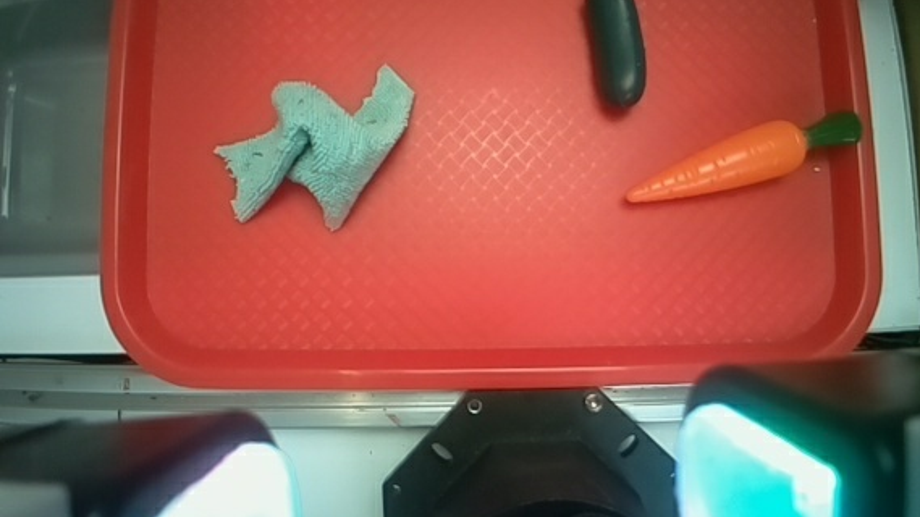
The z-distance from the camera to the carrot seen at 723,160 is 0.266 m.
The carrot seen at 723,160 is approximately 0.026 m in width.
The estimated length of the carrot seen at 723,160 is 0.131 m.
